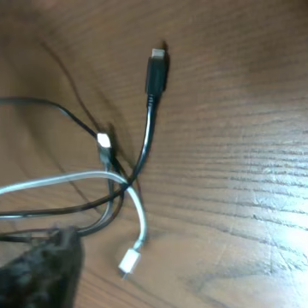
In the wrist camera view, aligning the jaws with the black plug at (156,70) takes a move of 0.9 inches to the left and 1.8 inches up.
